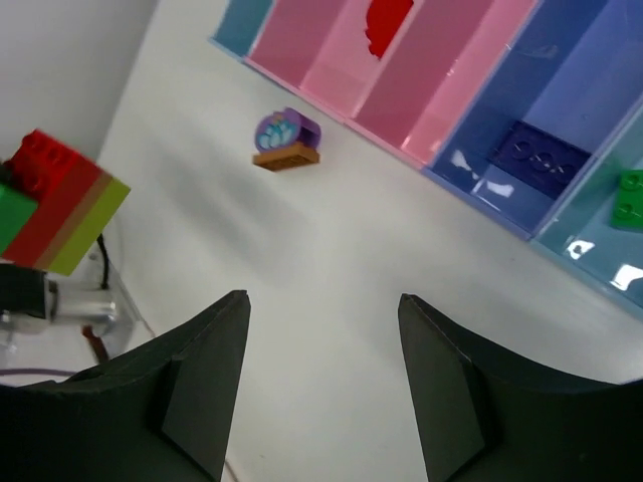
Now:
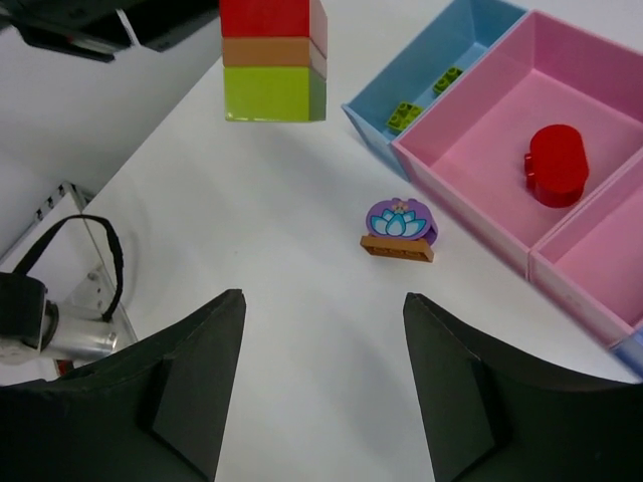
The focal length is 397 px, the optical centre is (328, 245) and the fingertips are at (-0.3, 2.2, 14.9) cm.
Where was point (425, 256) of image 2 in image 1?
[305, 158]
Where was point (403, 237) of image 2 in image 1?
[282, 146]
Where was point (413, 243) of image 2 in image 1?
[290, 149]
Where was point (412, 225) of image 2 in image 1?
[287, 132]
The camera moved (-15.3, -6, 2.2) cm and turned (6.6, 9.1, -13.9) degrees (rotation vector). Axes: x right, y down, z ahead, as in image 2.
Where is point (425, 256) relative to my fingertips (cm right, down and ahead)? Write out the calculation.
Match in image 1: (305, 158)
Lens distortion: small
Without the rotation = (305, 158) rotated by (-6.6, -9.1, 13.9) degrees = (259, 193)
Disparity in x = 259 - 425 = -166 px
Pixels from centre = 259 - 328 = -69 px
Depth = (focal length · move right - pixels from centre · move ahead) / disparity = (397 · (-15.3) - (-69) · 2.2) / (-166) = (-6074.1 - (-151.8)) / (-166) = -5922.3 / (-166) = 35.7 cm
Right of the camera = (x - centre x) · depth / focal length = (425 - 328) · 35.7 / 397 = 8.7 cm
Down from the camera = (y - centre y) · depth / focal length = (256 - 245) · 35.7 / 397 = 1.0 cm
From the fingertips = (right, down, depth) - fingertips = (8.7, 1.0, 35.7) - (-0.3, 2.2, 14.9) = (9.0, -1.2, 20.8) cm
Would the fingertips close on that exact spot? no
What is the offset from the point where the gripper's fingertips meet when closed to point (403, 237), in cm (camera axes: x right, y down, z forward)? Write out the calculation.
Match in image 1: (282, 146)
Lens distortion: small
Without the rotation = (282, 146) rotated by (-6.6, -9.1, 13.9) degrees = (239, 175)
Disparity in x = 239 - 403 = -164 px
Pixels from centre = 239 - 328 = -89 px
Depth = (focal length · move right - pixels from centre · move ahead) / disparity = (397 · (-15.3) - (-89) · 2.2) / (-164) = (-6074.1 - (-195.8)) / (-164) = -5878.3 / (-164) = 35.8 cm
Right of the camera = (x - centre x) · depth / focal length = (403 - 328) · 35.8 / 397 = 6.8 cm
Down from the camera = (y - centre y) · depth / focal length = (237 - 245) · 35.8 / 397 = -0.7 cm
From the fingertips = (right, down, depth) - fingertips = (6.8, -0.7, 35.8) - (-0.3, 2.2, 14.9) = (7.1, -2.9, 20.9) cm
Would the fingertips close on that exact spot? no
